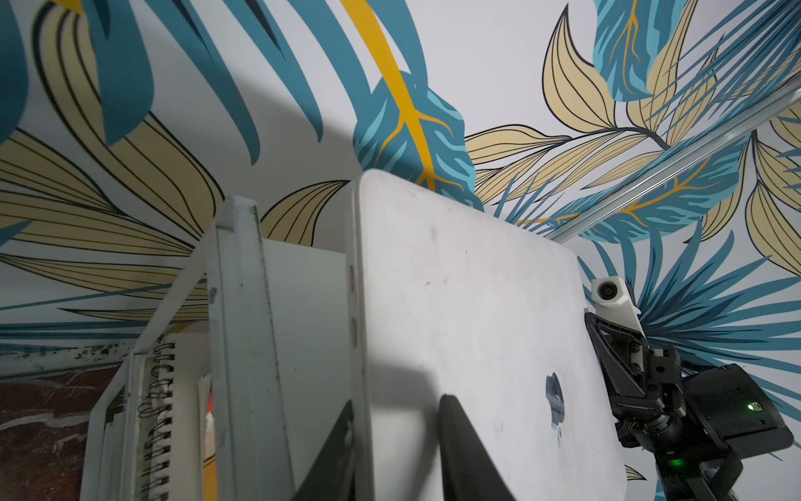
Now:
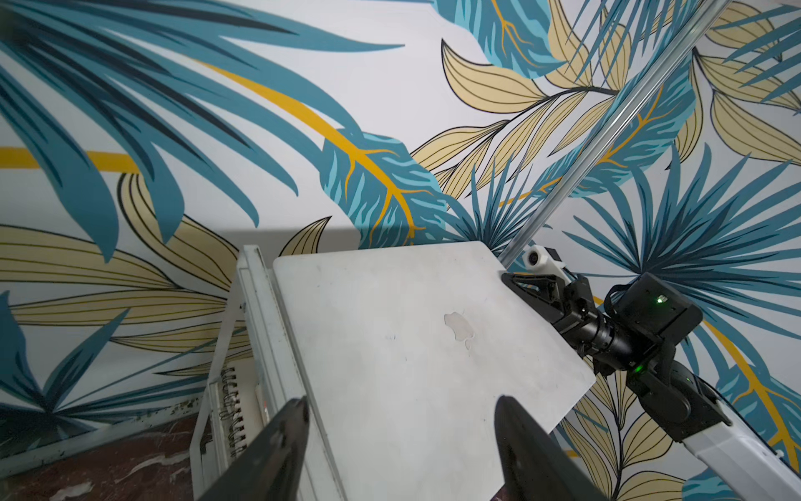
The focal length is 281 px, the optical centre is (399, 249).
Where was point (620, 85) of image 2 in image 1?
[674, 142]
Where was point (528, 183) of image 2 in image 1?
[550, 209]
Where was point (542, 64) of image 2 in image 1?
[632, 89]
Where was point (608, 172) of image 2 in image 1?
[626, 224]
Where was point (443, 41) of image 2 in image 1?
[566, 10]
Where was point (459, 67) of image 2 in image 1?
[563, 52]
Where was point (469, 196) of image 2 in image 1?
[496, 205]
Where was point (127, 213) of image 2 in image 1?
[45, 72]
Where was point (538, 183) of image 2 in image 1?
[558, 212]
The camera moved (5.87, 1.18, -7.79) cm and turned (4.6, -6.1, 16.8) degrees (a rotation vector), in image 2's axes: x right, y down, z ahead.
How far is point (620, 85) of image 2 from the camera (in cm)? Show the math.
Same point in image 1: (674, 142)
Lens distortion: small, but non-square pixels can throw off triangulation
Estimated depth ≈ 60.9 cm
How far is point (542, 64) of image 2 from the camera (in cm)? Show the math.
Same point in image 1: (632, 89)
Lens distortion: small, but non-square pixels can throw off triangulation
Estimated depth ≈ 43.9 cm
